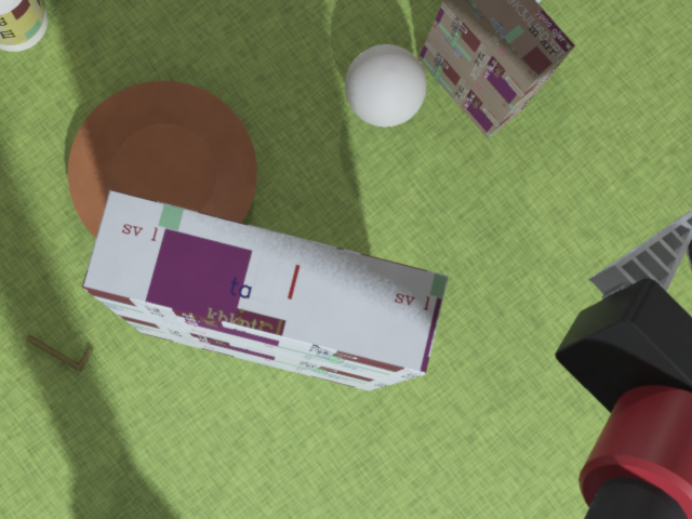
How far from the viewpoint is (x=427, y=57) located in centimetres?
92.0

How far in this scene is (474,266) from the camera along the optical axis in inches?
36.19

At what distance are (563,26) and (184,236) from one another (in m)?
0.496

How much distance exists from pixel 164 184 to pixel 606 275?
452 millimetres

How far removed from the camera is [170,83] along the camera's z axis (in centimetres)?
90.7

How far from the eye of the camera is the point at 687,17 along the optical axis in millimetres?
967

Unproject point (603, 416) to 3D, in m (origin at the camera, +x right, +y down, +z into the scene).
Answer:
(0.212, 0.129, 0.909)

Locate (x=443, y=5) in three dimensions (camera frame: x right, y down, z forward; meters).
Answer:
(0.072, -0.188, 0.817)

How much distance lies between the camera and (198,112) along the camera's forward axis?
90.9 centimetres

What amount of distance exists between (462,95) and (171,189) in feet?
0.829

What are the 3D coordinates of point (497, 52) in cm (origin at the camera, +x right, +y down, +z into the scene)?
(10.9, -14.9, 79.5)

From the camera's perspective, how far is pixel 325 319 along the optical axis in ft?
1.931

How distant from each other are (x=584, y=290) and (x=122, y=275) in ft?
1.529

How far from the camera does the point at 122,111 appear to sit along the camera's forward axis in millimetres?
903

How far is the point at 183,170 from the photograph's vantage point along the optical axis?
908mm

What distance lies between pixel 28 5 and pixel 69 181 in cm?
14.1

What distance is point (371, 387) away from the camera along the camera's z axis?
83.9 cm

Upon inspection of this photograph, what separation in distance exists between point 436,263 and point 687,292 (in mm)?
213
